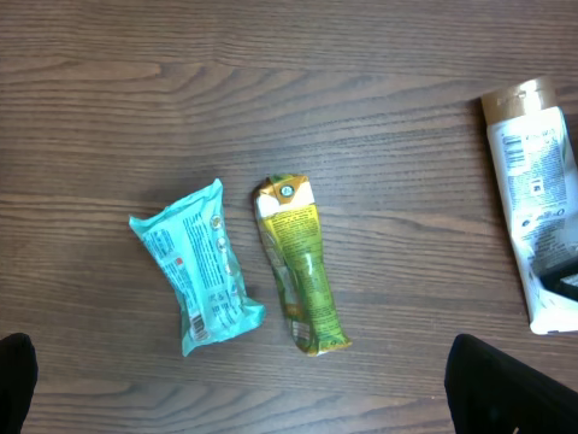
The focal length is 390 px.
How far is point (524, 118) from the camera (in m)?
0.307
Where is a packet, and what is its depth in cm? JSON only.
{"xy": [182, 235], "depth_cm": 31.6}
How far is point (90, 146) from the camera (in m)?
0.347
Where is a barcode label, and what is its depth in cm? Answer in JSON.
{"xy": [512, 140], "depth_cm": 31.3}
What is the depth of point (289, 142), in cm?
34.4
